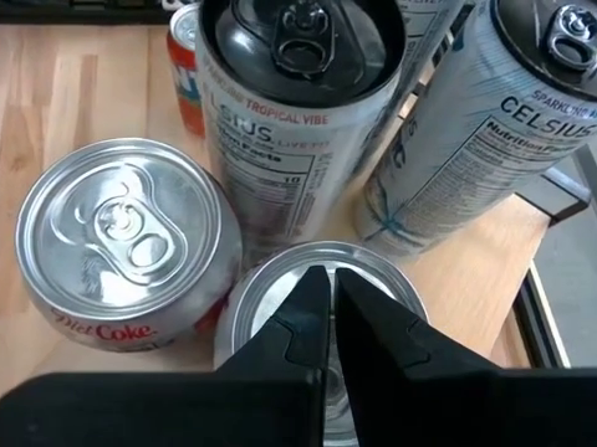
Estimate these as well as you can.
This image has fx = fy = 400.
Input: In three-dimensional space, how far apart are pixel [147, 339] and pixel [172, 324] (cm)? Leave out the unit.
Output: 0.9
Input: What depth would a depth sensor at the camera report for pixel [172, 324] (cm)? Leave out the unit.
Output: 11.2
Input: Give me the depth of pixel [586, 55]. In cm, please. Leave out the unit.
Output: 11.0
